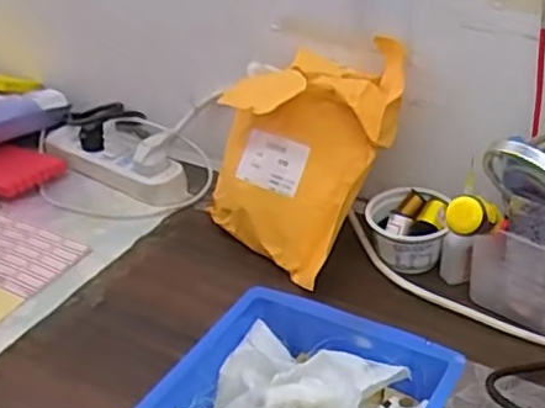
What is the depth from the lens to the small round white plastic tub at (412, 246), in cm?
65.9
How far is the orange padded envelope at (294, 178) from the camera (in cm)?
63.2
